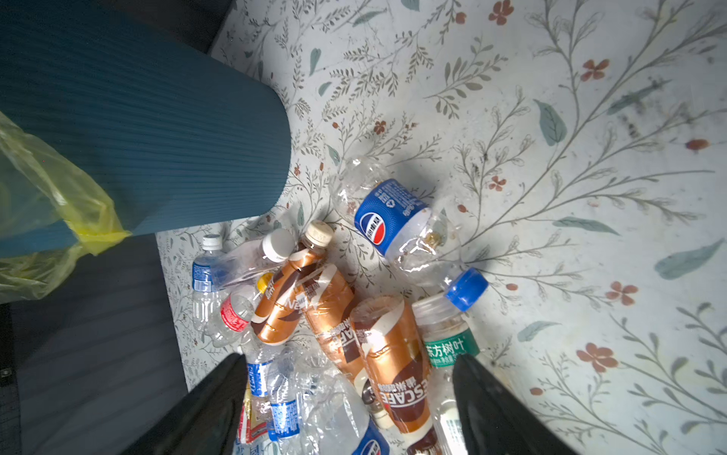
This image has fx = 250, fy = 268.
- What's the distance from my viewpoint to the crushed Pepsi bottle at (393, 221)?
- 20.7 centimeters
- Report the depth value at the green-labelled bottle at (448, 346).
- 20.2 centimeters
- Between the surface at (632, 382) and the surface at (469, 411), which is at greater depth?
- the surface at (632, 382)
- What is the direct line distance between the crushed Pepsi bottle at (393, 221) and the green-labelled bottle at (448, 346)?
- 10.3 centimeters
- Distance between the surface at (264, 133) and the surface at (632, 382) please
- 39.2 centimeters
- which one closer to camera, the surface at (97, 44) or the surface at (634, 14)?
- the surface at (634, 14)
- Quick one: depth of the surface at (345, 142)?
- 30.2 centimeters
